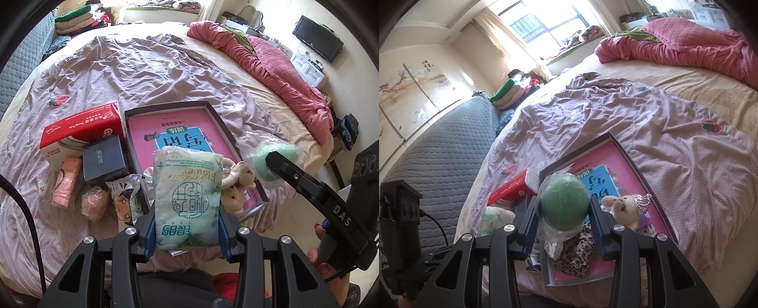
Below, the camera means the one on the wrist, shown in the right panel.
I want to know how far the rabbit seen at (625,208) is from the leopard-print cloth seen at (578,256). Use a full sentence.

The estimated distance from the leopard-print cloth seen at (578,256) to the rabbit seen at (625,208) is 110 mm.

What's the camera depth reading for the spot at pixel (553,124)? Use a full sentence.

The spot at pixel (553,124) lies at roughly 661 mm from the camera.

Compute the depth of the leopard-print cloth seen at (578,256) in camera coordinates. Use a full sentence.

The depth of the leopard-print cloth seen at (578,256) is 198 mm.

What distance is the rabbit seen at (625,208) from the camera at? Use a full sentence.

In this image, the depth of the rabbit seen at (625,208) is roughly 170 mm.

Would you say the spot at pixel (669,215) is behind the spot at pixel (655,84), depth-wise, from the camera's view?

No.

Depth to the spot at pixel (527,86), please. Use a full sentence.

From the lens, the spot at pixel (527,86) is about 1755 mm away.

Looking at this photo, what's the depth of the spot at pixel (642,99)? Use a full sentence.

Looking through the camera, the spot at pixel (642,99) is about 398 mm away.

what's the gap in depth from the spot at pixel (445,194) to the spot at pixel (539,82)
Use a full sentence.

Behind the spot at pixel (445,194), at a greater camera distance, sits the spot at pixel (539,82), by 1539 mm.

